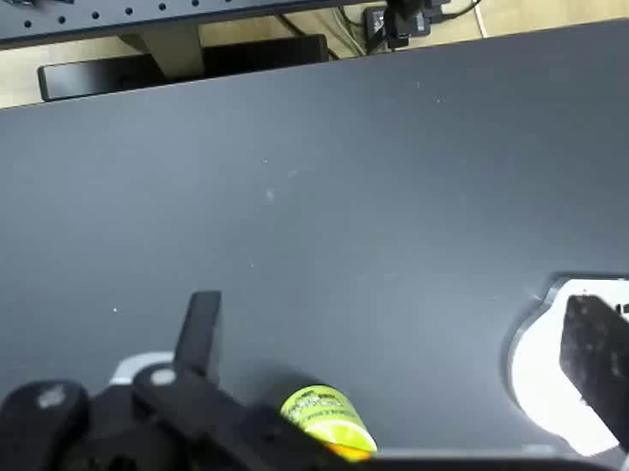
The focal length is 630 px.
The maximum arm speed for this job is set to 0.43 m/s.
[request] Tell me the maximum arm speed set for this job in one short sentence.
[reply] The maximum arm speed is 0.43 m/s.
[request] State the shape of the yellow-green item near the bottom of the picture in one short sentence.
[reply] It is roughly cylindrical.
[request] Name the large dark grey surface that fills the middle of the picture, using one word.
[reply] Table
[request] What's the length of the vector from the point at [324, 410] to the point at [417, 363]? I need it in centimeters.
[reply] 14.1
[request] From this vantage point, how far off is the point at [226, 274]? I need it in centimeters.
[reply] 63.0
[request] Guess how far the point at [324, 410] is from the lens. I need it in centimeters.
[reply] 57.2
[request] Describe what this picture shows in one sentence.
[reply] A dark grey tabletop is seen from above, with a yellow-green cylindrical item near the black gripper at the bottom and a white object at the right edge.
